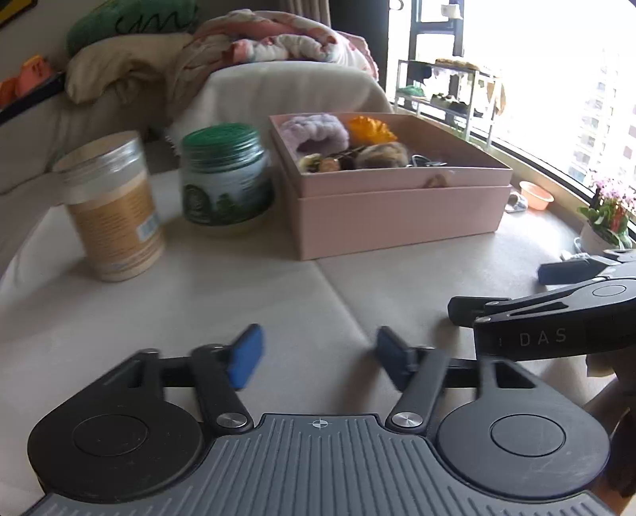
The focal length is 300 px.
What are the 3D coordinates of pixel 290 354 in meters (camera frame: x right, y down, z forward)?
(-0.015, 0.048, 0.152)

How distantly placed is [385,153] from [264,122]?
0.728 feet

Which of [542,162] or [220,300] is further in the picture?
[542,162]

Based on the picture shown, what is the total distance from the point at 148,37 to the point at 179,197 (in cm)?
78.4

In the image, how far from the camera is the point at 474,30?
1659 mm

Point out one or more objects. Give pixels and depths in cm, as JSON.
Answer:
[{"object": "pink box", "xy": [398, 210], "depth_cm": 22.1}, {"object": "table", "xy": [199, 310], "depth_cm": 17.4}, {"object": "sofa", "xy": [278, 91], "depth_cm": 36.6}, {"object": "tan jar", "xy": [113, 206], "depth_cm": 17.8}]

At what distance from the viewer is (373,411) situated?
0.411 ft

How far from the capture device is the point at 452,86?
2028 mm

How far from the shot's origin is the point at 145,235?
0.673 ft

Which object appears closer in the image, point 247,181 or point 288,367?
point 288,367

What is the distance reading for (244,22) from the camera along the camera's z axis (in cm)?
46.3

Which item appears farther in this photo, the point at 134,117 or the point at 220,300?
the point at 134,117

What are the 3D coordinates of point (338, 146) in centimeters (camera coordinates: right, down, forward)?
(2.0, -12.9, 31.2)

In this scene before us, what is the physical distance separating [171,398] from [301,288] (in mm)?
105

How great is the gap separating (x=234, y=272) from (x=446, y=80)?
8.731 feet

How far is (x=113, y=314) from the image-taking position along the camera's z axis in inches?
6.51

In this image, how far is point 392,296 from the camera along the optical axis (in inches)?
7.39

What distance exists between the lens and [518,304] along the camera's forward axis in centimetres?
12.4
